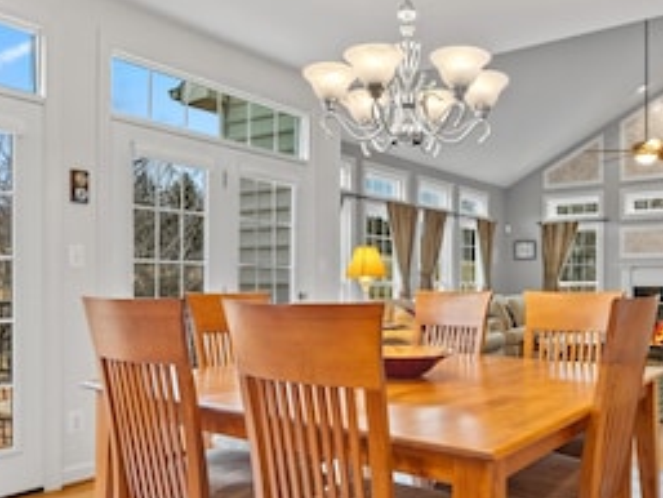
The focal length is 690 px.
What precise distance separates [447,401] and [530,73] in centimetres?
668

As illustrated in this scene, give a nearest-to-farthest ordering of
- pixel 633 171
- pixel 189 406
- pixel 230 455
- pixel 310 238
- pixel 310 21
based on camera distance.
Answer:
pixel 189 406 < pixel 230 455 < pixel 310 21 < pixel 310 238 < pixel 633 171

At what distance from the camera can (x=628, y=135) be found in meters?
9.35

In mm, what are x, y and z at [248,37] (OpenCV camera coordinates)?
(-491, -1316, 4430)

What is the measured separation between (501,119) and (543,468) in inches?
284

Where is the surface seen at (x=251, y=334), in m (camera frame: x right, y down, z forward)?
(-0.16, 0.19, 1.49)

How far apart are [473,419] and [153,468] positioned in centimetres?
90

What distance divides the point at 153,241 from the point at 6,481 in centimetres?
144

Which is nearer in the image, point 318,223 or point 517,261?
point 318,223

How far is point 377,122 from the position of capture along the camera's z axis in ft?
8.84

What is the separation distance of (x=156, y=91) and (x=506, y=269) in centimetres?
758

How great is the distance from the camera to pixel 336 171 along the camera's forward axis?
5358 mm

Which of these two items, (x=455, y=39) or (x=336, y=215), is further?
(x=336, y=215)

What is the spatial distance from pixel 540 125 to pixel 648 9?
5.42 meters

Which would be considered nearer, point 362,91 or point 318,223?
point 362,91

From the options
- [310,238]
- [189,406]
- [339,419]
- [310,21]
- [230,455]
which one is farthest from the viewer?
[310,238]

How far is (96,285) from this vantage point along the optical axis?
12.5 feet

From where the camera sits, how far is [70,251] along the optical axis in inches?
145

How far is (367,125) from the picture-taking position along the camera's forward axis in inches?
112

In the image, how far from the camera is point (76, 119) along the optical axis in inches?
146

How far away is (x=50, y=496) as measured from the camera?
3.47 meters

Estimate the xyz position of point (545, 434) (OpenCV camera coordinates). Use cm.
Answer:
(49, 42, 150)

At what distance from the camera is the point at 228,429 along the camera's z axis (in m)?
1.87
